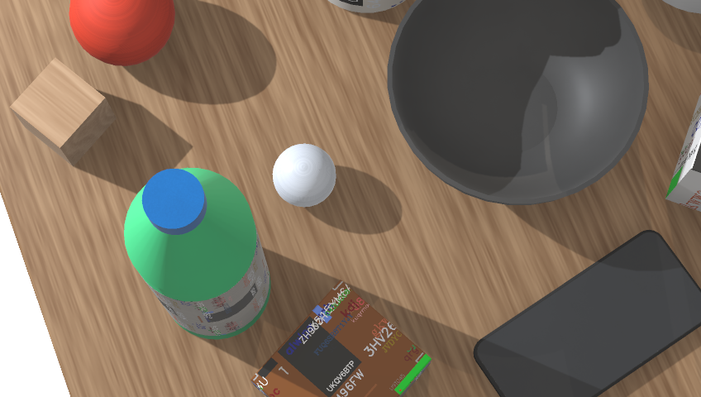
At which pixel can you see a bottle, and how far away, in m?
[199, 251], 0.712 m

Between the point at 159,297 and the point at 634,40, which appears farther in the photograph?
the point at 634,40

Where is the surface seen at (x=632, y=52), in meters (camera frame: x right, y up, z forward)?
(0.175, 0.090, 0.875)

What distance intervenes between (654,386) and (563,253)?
9.9 cm

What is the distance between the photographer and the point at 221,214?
71.7 cm

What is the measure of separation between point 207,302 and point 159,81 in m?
0.216

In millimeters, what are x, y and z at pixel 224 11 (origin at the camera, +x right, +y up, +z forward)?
(-84, 124, 938)

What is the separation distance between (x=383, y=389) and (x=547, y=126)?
204mm

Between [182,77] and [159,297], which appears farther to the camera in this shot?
[182,77]

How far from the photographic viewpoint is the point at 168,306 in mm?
801

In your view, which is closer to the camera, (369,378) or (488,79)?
(369,378)

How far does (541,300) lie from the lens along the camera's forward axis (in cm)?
88.0

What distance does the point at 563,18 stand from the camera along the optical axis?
91.0 centimetres

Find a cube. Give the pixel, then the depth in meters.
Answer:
(64, 112), 0.877 meters

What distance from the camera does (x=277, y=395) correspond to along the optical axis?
84.7cm

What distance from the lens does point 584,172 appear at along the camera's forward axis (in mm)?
876

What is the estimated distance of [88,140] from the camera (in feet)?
2.965

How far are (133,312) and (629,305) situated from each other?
0.310 meters

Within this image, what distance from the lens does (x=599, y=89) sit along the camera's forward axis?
90.4 centimetres
